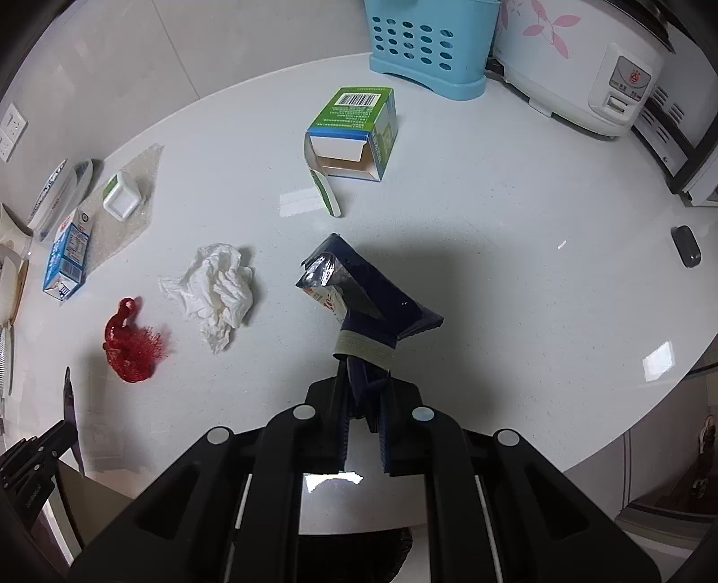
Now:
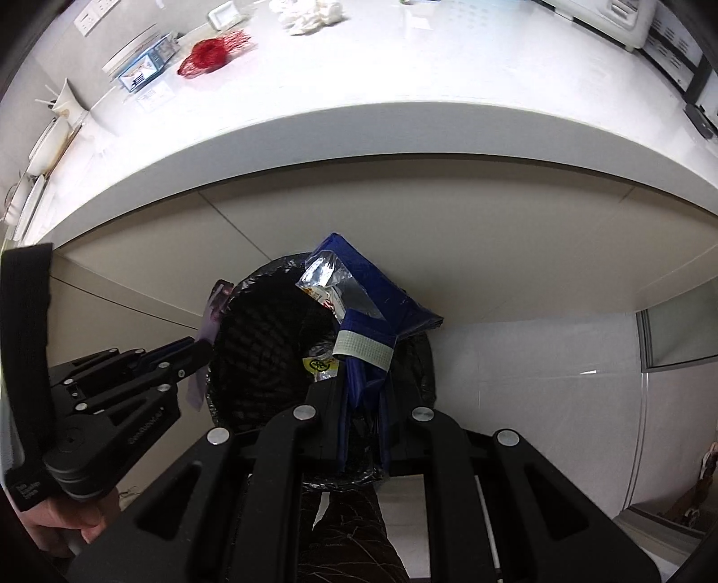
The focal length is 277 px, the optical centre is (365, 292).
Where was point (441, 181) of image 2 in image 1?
hidden
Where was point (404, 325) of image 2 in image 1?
on the gripper
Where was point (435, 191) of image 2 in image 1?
hidden
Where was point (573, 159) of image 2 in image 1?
hidden
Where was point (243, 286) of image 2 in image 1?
hidden
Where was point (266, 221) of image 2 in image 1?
hidden
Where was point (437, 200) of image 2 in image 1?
hidden
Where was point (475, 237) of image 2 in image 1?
hidden
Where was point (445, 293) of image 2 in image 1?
hidden
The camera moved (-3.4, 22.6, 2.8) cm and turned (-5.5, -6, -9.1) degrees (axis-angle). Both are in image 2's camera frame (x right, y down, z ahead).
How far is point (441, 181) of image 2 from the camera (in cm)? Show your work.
Same point in image 1: hidden, so can't triangulate
Estimated depth ≈ 19.2 cm
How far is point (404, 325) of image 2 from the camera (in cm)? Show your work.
Same point in image 1: it moves with the camera, so can't triangulate
Estimated depth ≈ 10.8 cm
